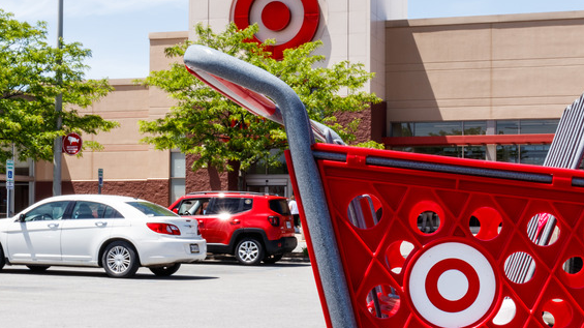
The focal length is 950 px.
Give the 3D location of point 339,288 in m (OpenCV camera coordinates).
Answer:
(0.14, 0.36, 2.73)

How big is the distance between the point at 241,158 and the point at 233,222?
8453 mm

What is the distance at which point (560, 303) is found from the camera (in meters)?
2.96

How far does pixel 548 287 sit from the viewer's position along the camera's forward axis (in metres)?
2.79

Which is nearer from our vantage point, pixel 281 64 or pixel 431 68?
pixel 281 64

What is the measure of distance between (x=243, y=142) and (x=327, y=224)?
2639 cm

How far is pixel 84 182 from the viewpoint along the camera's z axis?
4609 cm

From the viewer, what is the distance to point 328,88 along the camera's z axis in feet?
99.7

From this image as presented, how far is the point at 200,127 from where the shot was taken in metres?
29.6

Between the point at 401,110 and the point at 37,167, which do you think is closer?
the point at 401,110

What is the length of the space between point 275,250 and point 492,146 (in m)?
19.5

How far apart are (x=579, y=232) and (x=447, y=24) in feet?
121

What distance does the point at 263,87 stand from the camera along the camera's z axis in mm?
2648

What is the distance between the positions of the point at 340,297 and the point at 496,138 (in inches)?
1432

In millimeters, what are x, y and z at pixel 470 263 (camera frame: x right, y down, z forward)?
(525, 291, 2785)

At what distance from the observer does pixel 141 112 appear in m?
45.1

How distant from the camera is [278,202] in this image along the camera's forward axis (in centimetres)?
2158

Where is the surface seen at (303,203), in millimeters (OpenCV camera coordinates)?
(33, 113, 2735)

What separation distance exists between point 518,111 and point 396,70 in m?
5.21

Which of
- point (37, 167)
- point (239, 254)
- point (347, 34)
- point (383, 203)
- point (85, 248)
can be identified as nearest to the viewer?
point (383, 203)

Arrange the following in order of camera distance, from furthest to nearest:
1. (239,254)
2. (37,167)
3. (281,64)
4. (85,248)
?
(37,167)
(281,64)
(239,254)
(85,248)

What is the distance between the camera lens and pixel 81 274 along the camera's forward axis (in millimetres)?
17150

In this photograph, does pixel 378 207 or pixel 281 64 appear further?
pixel 281 64
